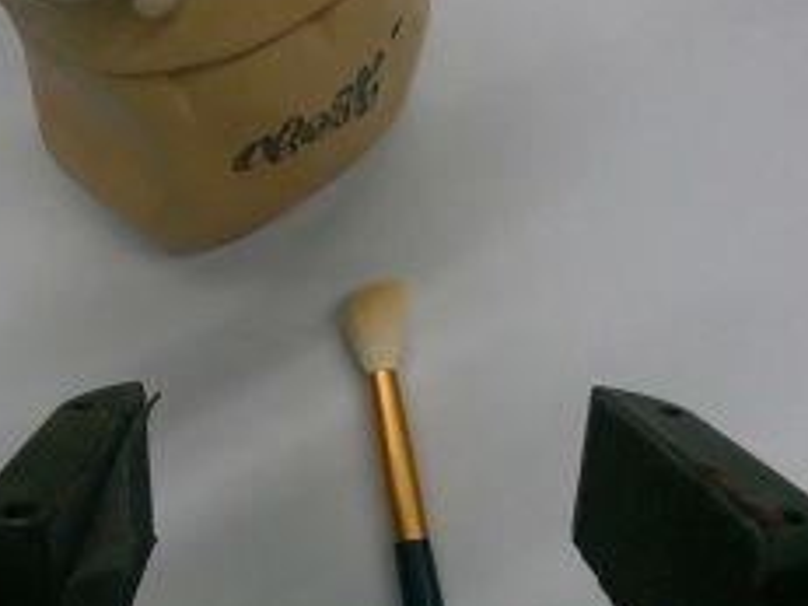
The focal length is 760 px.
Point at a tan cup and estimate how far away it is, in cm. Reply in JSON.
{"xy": [215, 106], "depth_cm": 12.5}
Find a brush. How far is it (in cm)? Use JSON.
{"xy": [372, 306], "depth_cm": 16.7}
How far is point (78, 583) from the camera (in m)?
0.073
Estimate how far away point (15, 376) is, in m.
0.172
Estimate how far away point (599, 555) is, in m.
0.095
